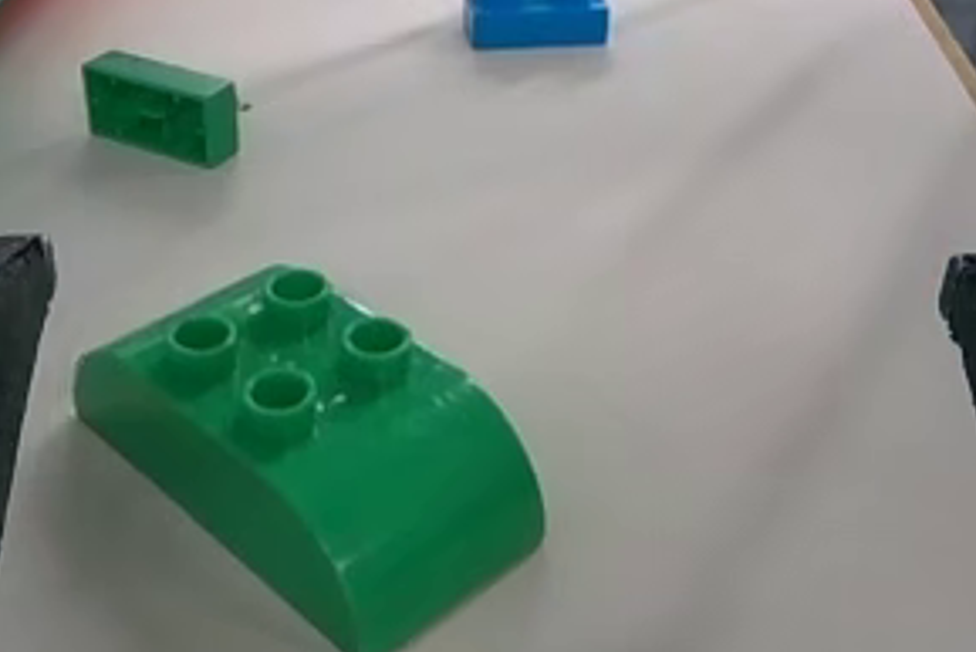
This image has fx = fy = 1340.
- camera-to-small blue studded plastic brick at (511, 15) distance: 30.3cm.
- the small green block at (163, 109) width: 1.8cm.
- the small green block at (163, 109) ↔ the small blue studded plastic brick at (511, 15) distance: 8.6cm.
